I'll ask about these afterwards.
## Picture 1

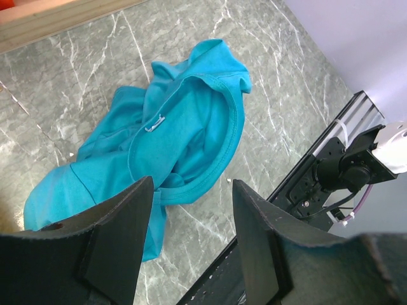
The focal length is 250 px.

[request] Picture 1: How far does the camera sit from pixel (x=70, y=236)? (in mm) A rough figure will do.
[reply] 60 millimeters.
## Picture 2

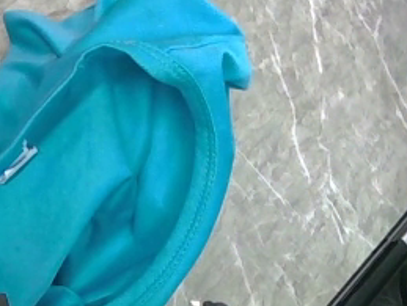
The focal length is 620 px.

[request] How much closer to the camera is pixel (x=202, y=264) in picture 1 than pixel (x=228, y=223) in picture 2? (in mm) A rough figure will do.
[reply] 78 millimeters.
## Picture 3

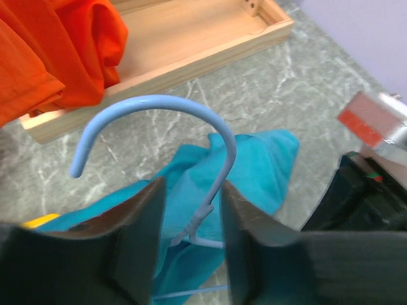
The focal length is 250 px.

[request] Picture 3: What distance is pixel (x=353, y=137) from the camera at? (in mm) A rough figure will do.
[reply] 508 millimeters.
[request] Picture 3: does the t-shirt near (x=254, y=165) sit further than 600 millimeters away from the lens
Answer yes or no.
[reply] No.
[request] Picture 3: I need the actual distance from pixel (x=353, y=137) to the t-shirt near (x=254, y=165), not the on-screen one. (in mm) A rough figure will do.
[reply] 295 millimeters.
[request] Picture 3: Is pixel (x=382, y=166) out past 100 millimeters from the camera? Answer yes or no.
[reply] Yes.
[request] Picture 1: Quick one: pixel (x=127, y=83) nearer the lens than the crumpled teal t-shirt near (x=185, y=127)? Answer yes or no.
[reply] No.
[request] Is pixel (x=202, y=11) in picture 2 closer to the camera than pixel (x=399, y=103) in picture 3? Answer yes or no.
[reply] No.
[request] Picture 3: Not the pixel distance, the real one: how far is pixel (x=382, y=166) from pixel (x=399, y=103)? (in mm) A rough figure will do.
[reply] 54 millimeters.
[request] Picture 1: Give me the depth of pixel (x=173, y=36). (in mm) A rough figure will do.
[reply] 450 millimeters.
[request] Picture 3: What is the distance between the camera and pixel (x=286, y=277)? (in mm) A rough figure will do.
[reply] 40 millimeters.
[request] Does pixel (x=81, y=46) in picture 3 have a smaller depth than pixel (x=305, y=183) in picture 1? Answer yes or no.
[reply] Yes.
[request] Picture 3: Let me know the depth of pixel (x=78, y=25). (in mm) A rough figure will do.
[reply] 321 millimeters.
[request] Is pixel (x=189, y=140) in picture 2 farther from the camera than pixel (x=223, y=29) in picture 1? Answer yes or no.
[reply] No.
